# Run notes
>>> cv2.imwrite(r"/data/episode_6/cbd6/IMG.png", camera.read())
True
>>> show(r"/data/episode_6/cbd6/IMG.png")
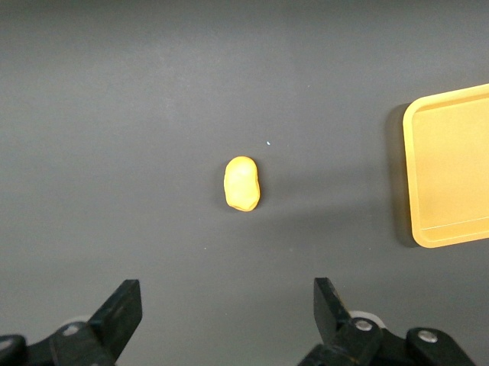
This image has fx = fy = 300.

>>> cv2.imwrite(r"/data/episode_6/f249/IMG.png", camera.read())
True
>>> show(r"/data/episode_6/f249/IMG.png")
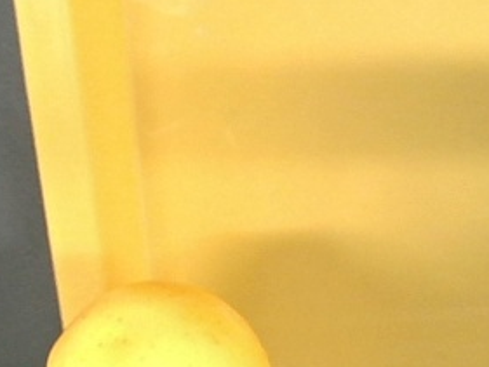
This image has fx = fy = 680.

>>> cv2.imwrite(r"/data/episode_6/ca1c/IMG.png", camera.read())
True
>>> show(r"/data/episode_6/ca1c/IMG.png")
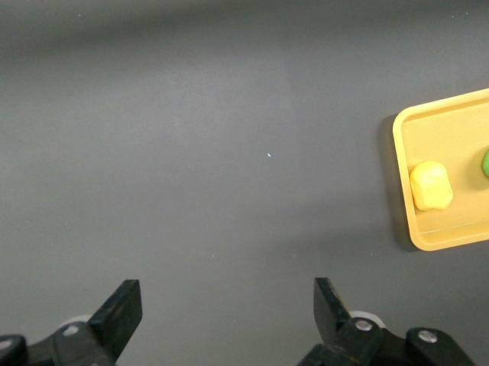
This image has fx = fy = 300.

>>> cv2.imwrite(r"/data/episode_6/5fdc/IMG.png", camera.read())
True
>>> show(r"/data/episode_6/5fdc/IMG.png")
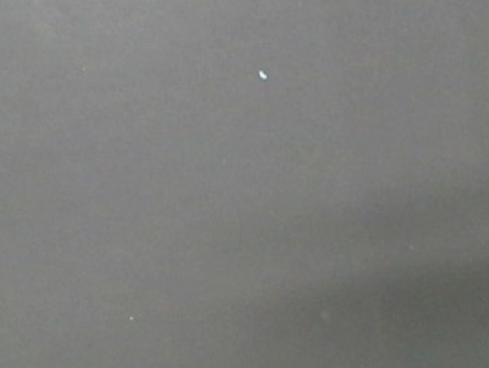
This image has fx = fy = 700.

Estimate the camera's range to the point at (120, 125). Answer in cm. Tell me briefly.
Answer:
About 54.6 cm from the camera.
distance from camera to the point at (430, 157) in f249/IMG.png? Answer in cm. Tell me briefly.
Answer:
Close to 21.3 cm.
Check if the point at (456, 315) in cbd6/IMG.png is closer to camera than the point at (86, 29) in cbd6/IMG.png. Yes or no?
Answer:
no
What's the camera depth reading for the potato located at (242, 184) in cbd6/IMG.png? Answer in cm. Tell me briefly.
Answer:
Approximately 48.3 cm.
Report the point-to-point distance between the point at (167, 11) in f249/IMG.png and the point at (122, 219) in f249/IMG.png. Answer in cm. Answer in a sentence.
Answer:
I get 6.2 cm.
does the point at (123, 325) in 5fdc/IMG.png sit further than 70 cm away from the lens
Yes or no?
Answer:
no
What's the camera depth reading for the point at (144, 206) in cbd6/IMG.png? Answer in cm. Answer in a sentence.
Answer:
It's about 52.7 cm away.
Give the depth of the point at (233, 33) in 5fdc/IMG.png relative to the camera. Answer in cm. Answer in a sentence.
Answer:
It's 53.4 cm away.
